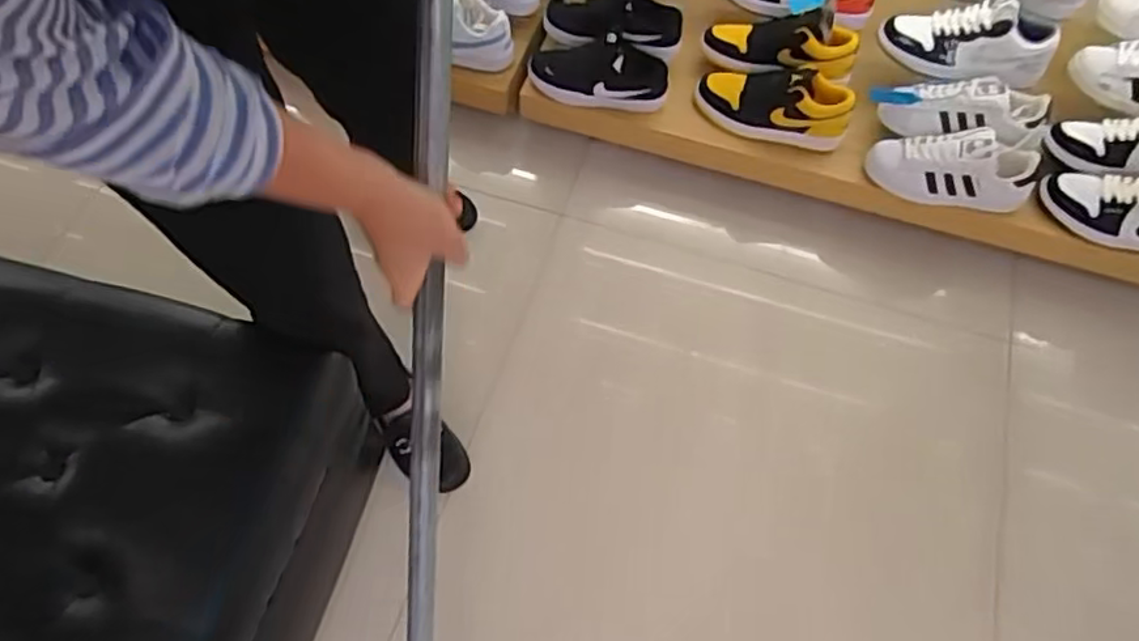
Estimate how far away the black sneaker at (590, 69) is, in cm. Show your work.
Opposite edges: (528, 65), (668, 79)
True size across the view ≈ 24.3 cm
Size in the image = √((668 − 528)² + (79 − 65)²) = 141 px
Focal length ≈ 770 px
Distance = focal length × true size / size in the image = 770 × 24.3 / 141 = 132.7 cm
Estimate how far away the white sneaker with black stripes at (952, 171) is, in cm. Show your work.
Opposite edges: (865, 157), (1037, 177)
True size across the view ≈ 28.9 cm
Size in the image = √((1037 − 865)² + (177 − 157)²) = 173 px
Distance = focal length × true size / size in the image = 770 × 28.9 / 173 = 128.6 cm
